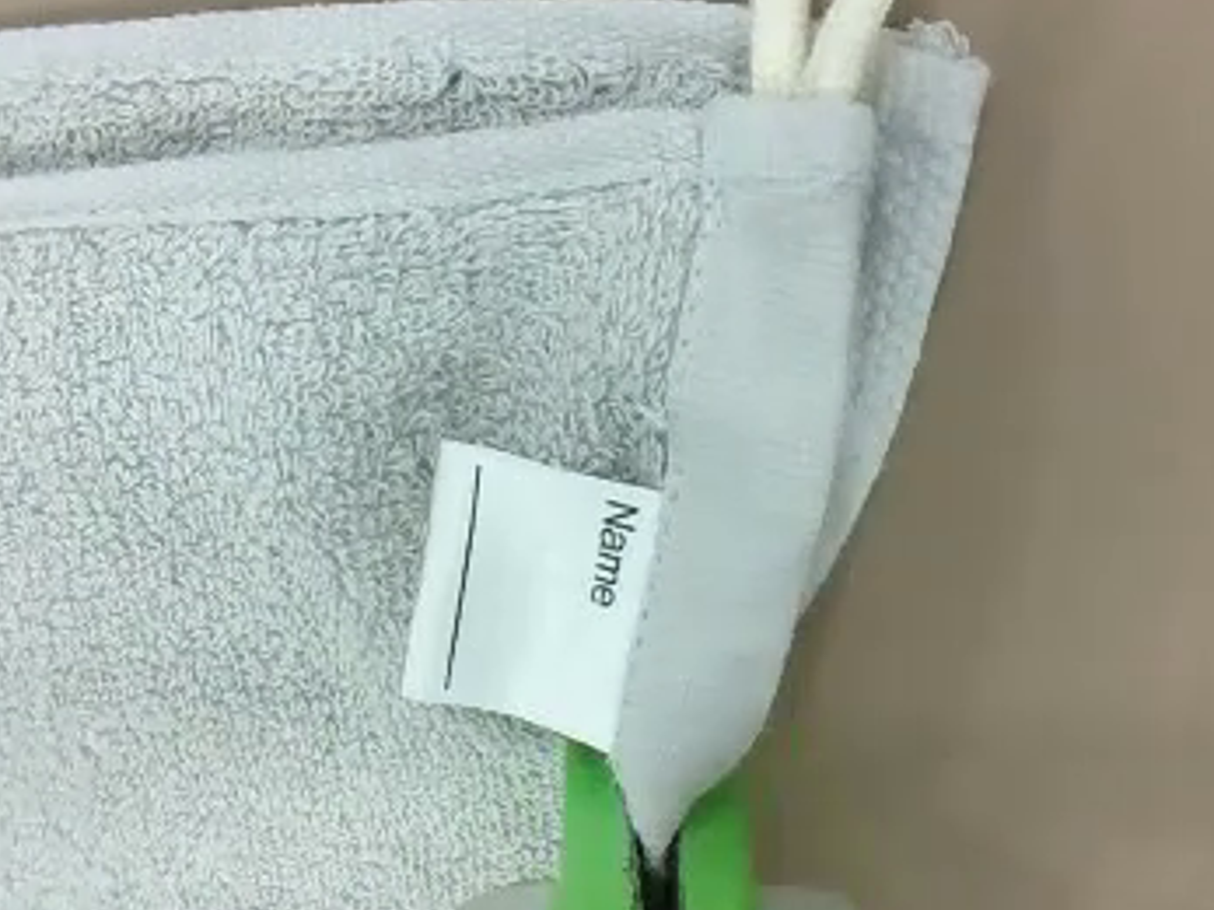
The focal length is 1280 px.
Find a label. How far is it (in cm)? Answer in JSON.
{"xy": [540, 554], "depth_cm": 13.3}
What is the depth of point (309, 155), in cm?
13.2
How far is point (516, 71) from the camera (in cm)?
12.6
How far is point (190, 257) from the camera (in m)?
0.14
